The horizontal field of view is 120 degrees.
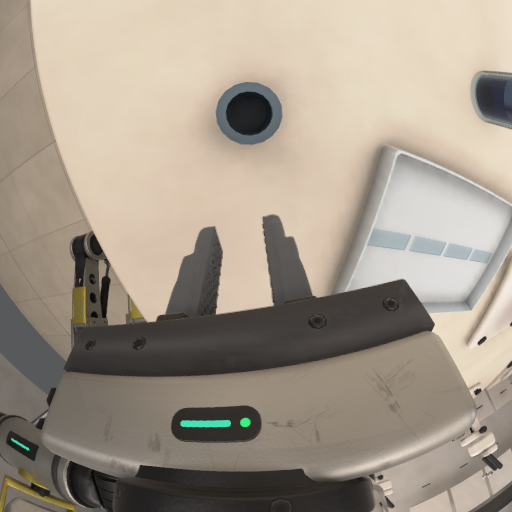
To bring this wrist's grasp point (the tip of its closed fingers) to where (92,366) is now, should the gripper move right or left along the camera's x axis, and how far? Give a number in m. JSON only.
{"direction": "left", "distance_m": 0.040}

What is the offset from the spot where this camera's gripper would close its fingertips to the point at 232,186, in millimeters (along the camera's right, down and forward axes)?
(-17, -63, 108)

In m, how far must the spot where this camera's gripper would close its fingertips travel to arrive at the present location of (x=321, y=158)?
0.154

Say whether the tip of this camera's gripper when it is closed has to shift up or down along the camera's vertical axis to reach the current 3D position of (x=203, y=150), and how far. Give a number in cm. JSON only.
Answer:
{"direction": "up", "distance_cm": 9.7}

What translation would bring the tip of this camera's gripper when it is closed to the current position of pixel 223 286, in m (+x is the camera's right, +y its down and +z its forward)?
(-0.037, 0.056, 0.187)

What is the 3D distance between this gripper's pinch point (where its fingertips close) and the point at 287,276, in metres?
0.065

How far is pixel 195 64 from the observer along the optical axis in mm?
184

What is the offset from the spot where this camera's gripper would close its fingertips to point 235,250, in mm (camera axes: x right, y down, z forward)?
(-17, 6, 155)

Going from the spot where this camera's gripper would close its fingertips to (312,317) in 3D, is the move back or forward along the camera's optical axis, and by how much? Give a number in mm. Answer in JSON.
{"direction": "back", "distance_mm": 92}

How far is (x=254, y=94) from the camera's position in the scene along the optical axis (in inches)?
7.01

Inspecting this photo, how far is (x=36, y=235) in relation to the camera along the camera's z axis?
3.588ft

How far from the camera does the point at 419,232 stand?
0.298m

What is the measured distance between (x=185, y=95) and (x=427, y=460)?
488.0cm

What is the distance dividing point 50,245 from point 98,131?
144.0 cm

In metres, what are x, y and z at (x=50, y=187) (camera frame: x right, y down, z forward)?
(-1.099, -0.366, 0.949)

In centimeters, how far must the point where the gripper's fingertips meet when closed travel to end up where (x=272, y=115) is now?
9.8

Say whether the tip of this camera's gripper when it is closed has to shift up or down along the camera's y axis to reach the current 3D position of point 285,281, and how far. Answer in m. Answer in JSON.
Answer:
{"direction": "down", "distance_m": 0.023}

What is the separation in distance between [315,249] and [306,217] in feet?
0.160

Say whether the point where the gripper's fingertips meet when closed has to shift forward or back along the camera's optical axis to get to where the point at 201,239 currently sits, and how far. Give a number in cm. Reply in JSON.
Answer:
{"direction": "back", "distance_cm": 1.8}

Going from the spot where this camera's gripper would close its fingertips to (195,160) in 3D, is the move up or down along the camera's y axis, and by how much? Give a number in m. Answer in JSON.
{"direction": "up", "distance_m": 0.088}
